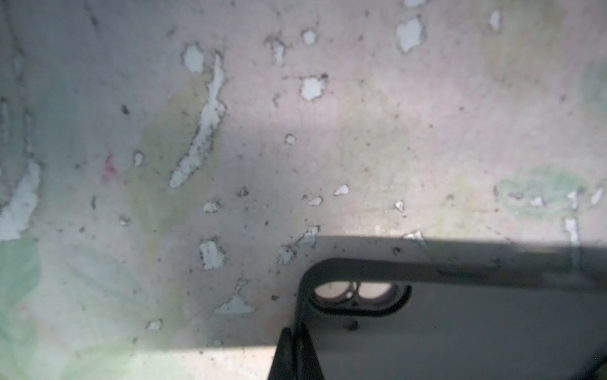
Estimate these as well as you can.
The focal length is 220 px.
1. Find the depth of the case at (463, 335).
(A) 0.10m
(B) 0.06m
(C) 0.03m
A
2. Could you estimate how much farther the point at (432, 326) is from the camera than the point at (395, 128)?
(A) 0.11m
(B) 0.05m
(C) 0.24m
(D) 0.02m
D
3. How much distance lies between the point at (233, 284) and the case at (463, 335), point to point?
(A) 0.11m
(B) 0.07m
A
